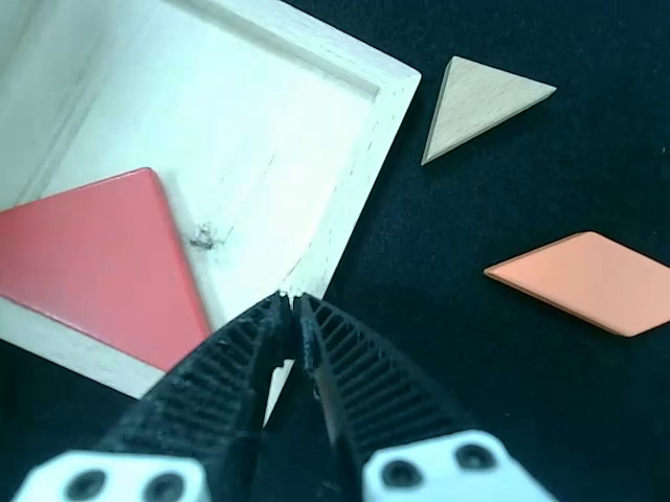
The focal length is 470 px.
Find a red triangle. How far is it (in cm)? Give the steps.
Location: (94, 267)
Opposite edges: (68, 191), (117, 349)
Apparent span = √((117 − 68)² + (349 − 191)²) = 165 px
Physical span ≈ 5.0 cm
Depth = focal length × physical span / apparent span = 470 × 5.0 / 165 = 14.2 cm
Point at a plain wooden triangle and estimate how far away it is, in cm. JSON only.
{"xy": [477, 98], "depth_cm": 15.1}
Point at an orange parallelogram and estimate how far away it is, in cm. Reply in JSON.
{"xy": [590, 280], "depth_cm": 14.9}
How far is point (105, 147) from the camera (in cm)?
14.9
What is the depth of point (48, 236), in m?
0.14
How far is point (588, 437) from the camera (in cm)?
15.4
